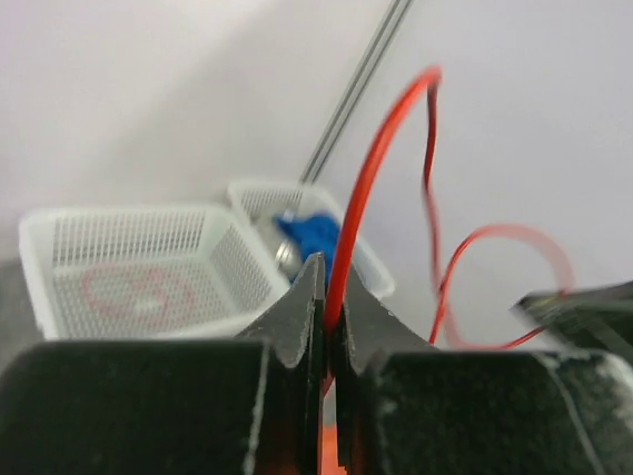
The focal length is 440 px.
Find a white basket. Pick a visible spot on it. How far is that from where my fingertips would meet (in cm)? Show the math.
Where the fingertips would meet: at (330, 264), depth ≈ 14.9 cm
White basket: at (137, 271), depth ≈ 77.2 cm
Ahead = object depth − fingertip depth = 77.2 − 14.9 = 62.3 cm
Right of the fingertips ≈ -35.1 cm
Down from the fingertips ≈ 9.2 cm
Total distance = √(ahead² + right² + down²) = √(62.3² + (-35.1)² + 9.2²) = 72.1 cm
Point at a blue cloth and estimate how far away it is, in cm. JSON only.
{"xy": [315, 233], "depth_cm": 91.4}
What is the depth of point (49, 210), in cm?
68.0
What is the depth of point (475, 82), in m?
0.793
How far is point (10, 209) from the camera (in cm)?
64.1
